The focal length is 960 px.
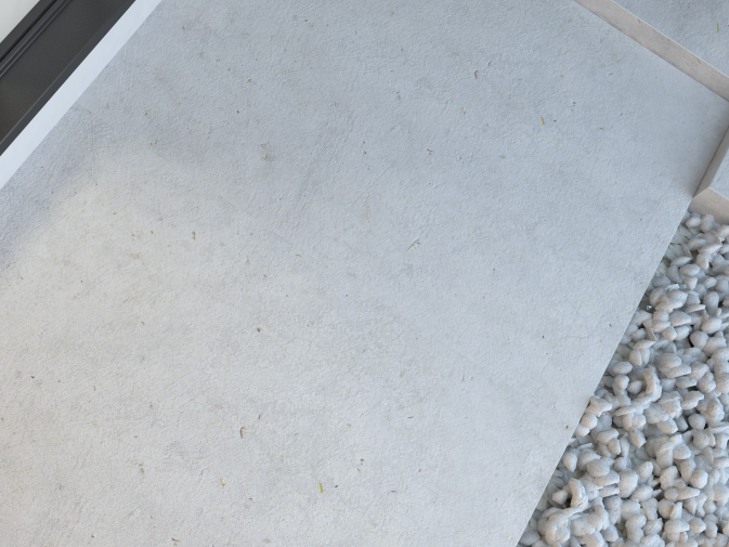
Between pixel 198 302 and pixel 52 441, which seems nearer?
pixel 52 441

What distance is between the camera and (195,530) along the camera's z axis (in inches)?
63.4

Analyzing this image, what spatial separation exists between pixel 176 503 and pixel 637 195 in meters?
1.14

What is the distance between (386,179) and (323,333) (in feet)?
1.15

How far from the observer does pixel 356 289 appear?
183 cm

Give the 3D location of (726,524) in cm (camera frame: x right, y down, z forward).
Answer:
(69, 48, 184)

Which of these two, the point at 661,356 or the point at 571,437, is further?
the point at 661,356

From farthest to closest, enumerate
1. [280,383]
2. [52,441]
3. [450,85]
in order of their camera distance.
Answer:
[450,85] > [280,383] > [52,441]

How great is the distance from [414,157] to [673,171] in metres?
0.58

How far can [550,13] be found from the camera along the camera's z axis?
2154mm

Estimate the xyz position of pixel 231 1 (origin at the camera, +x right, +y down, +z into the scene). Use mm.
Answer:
(-274, -556, 1975)

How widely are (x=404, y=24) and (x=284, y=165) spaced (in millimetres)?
434

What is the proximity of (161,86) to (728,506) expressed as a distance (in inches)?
54.4

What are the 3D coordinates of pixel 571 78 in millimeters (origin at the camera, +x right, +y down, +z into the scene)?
(446, -421, 2108)

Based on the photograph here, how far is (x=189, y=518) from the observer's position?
1614 millimetres

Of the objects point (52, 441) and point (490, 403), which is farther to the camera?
point (490, 403)

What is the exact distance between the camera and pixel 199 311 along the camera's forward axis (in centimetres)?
174

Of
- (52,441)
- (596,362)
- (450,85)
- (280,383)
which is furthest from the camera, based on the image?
(450,85)

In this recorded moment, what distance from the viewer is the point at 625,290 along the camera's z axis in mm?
1963

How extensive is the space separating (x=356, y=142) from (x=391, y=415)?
56cm

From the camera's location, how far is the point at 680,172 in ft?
6.87

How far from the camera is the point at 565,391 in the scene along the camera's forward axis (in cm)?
186

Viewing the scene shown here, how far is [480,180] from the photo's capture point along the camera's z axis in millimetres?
1971
